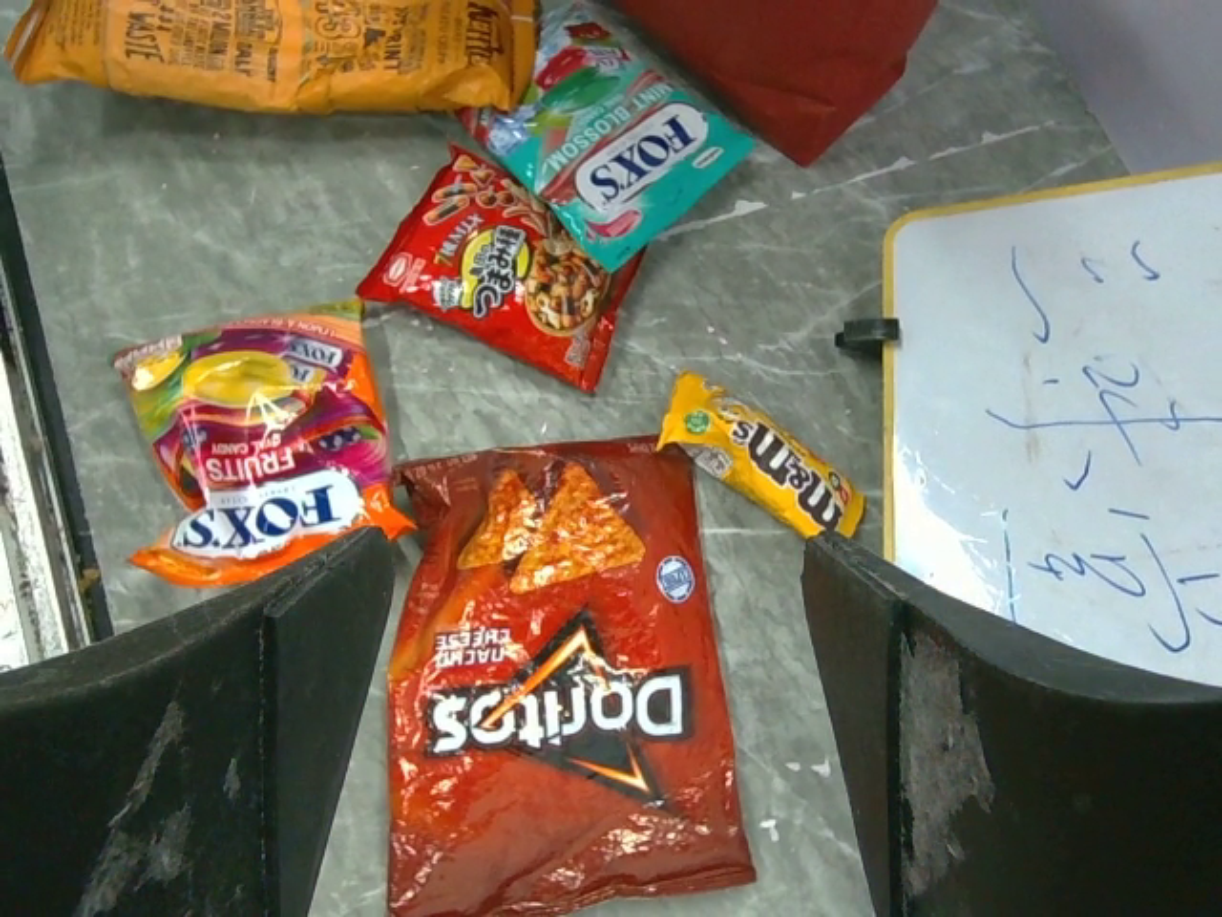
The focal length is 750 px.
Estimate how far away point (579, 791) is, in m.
0.356
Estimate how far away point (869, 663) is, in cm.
11.3
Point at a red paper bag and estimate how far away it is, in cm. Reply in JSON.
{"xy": [799, 67], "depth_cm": 42.9}
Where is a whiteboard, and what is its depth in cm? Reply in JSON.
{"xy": [1054, 430], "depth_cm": 39.1}
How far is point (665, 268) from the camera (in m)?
0.469
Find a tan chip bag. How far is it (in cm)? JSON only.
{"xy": [256, 56], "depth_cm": 42.9}
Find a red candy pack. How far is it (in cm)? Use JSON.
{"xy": [482, 256], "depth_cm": 42.0}
